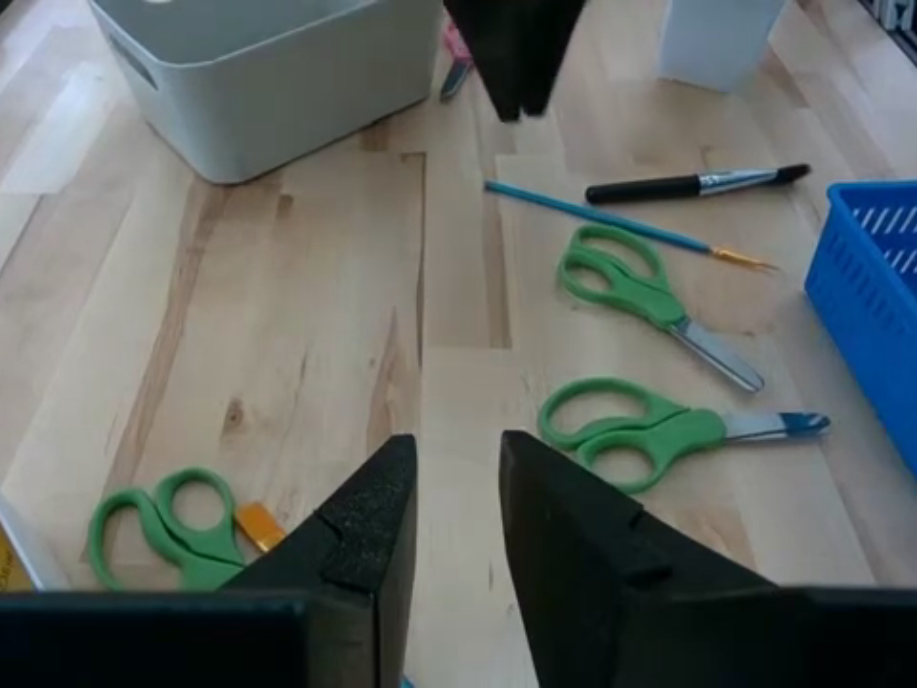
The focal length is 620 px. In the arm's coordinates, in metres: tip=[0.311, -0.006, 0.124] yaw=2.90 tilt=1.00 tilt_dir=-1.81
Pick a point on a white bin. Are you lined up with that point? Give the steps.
White bin: pixel (279, 77)
Going straight down, the gripper lands at: (434, 642)
Error right in the picture ≈ -0.079 m
Error up in the picture ≈ 0.270 m
Picture right, in the arm's axes = (cos(yaw), sin(yaw)) = (cos(2.90), sin(2.90)) = (-0.971, 0.239)
Picture up, in the arm's axes = (-sin(yaw), cos(yaw)) = (-0.239, -0.971)
Move = error right × picture right + error up × picture up = -0.079 × (-0.971, 0.239) + 0.270 × (-0.239, -0.971) = (0.012, -0.281) m
New position = tip + move = (0.311, -0.006) + (0.012, -0.281) = (0.323, -0.287) m
Distance to move = √(0.012² + (-0.281)²) = 0.281 m
Lined up (within 0.02 m)? 0.281 ≥ 0.02, so no
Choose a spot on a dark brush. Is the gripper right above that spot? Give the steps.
Dark brush: pixel (696, 186)
Going straight down, the gripper lands at: (434, 642)
Error right in the picture ≈ 0.160 m
Error up in the picture ≈ 0.245 m
Picture right, in the arm's axes = (cos(yaw), sin(yaw)) = (cos(2.90), sin(2.90)) = (-0.971, 0.239)
Picture up, in the arm's axes = (-sin(yaw), cos(yaw)) = (-0.239, -0.971)
Move = error right × picture right + error up × picture up = 0.160 × (-0.971, 0.239) + 0.245 × (-0.239, -0.971) = (-0.214, -0.200) m
New position = tip + move = (0.311, -0.006) + (-0.214, -0.200) = (0.097, -0.206) m
Distance to move = √((-0.214)² + (-0.200)²) = 0.293 m
Lined up (within 0.02 m)? 0.293 ≥ 0.02, so no
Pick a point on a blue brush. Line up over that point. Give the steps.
Blue brush: pixel (625, 224)
Going straight down, the gripper lands at: (434, 642)
Error right in the picture ≈ 0.115 m
Error up in the picture ≈ 0.219 m
Picture right, in the arm's axes = (cos(yaw), sin(yaw)) = (cos(2.90), sin(2.90)) = (-0.971, 0.239)
Picture up, in the arm's axes = (-sin(yaw), cos(yaw)) = (-0.239, -0.971)
Move = error right × picture right + error up × picture up = 0.115 × (-0.971, 0.239) + 0.219 × (-0.239, -0.971) = (-0.164, -0.185) m
New position = tip + move = (0.311, -0.006) + (-0.164, -0.185) = (0.147, -0.191) m
Distance to move = √((-0.164)² + (-0.185)²) = 0.247 m
Lined up to begin with (within 0.02 m)? 0.247 ≥ 0.02, so no
